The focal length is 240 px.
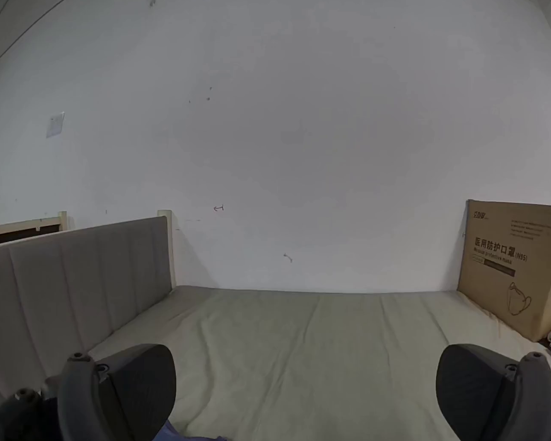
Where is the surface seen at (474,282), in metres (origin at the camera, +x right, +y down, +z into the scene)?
(0.955, 0.293, 0.877)

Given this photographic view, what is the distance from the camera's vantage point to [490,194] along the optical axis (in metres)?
0.963

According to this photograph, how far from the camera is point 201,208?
1.141m

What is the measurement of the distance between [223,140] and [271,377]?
988 millimetres

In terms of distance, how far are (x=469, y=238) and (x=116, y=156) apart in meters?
1.949

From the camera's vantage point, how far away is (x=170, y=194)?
1.153 metres

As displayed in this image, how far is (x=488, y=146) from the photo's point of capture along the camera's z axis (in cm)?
93.7

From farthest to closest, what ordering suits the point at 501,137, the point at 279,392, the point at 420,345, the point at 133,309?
1. the point at 501,137
2. the point at 133,309
3. the point at 420,345
4. the point at 279,392

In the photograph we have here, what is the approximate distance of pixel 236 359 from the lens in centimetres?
58.5

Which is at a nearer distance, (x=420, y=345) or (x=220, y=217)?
(x=420, y=345)

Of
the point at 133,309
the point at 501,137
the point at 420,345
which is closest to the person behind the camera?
the point at 420,345

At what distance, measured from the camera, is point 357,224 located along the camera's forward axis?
3.503 feet

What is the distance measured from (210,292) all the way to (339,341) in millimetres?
654

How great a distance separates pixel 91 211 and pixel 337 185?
1417 millimetres

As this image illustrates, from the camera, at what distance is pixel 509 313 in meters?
0.602

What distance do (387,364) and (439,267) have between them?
0.759 m

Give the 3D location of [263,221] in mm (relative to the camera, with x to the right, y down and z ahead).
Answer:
(-55, 6, 1114)

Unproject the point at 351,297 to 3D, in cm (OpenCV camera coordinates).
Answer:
(33.7, 34.8, 101.7)

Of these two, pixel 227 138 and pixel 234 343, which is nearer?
pixel 234 343

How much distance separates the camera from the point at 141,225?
90.1 centimetres

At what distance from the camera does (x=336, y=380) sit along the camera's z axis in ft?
1.616

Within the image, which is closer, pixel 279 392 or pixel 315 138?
pixel 279 392

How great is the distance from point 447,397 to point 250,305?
94.6 cm
